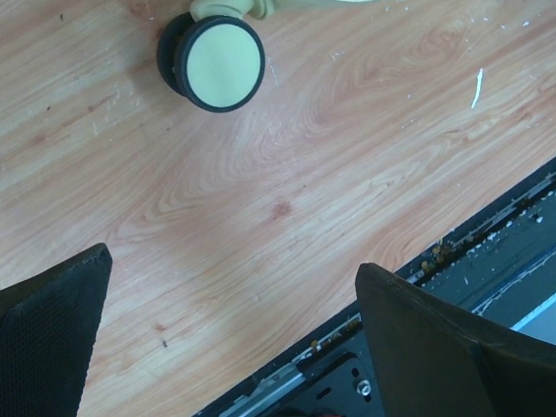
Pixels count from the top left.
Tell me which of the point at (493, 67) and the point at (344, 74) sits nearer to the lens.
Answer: the point at (344, 74)
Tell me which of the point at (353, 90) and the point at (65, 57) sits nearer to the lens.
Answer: the point at (65, 57)
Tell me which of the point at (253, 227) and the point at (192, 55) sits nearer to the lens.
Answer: the point at (192, 55)
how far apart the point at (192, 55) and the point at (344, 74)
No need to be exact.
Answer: about 0.14 m
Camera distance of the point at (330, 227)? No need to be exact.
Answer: about 0.36 m
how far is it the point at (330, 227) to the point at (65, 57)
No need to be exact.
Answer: about 0.23 m
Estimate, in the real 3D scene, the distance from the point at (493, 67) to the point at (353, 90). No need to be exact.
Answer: about 0.14 m
